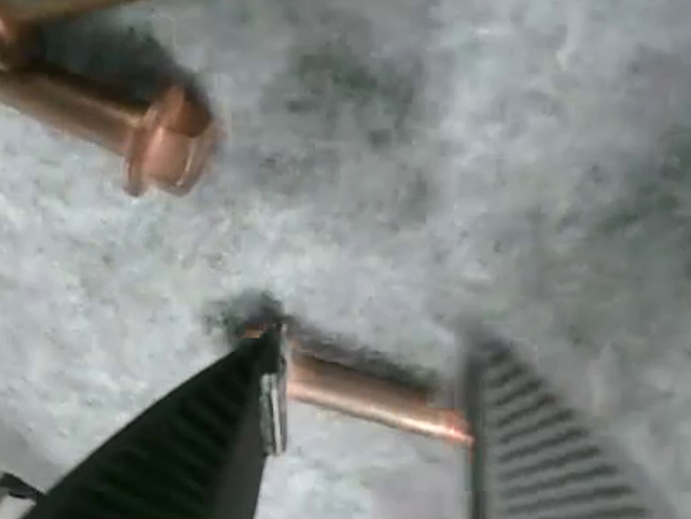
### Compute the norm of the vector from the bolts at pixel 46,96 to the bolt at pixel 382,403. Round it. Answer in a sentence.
A string stretched from the bolts at pixel 46,96 to the bolt at pixel 382,403 would measure 0.09 meters.

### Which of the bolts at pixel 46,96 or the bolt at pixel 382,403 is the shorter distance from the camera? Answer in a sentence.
Between the bolt at pixel 382,403 and the bolts at pixel 46,96, the nearer to the camera turns out to be the bolts.

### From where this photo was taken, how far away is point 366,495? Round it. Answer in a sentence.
Along the camera's viewing axis, point 366,495 is 0.20 meters out.

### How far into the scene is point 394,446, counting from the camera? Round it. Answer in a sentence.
Point 394,446 appears at a camera distance of 0.18 meters.

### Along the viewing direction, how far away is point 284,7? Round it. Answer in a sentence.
From the look of it, point 284,7 is 0.12 meters from the camera.

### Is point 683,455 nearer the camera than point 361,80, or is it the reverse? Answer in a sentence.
Point 683,455 and point 361,80 differ in depth, and the closer of them is point 361,80.

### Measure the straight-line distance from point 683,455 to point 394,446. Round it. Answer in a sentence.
In the real scene, point 683,455 and point 394,446 are separated by 0.06 meters, point to point.

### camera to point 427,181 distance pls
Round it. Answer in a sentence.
The estimated depth of point 427,181 from the camera is 0.14 meters.

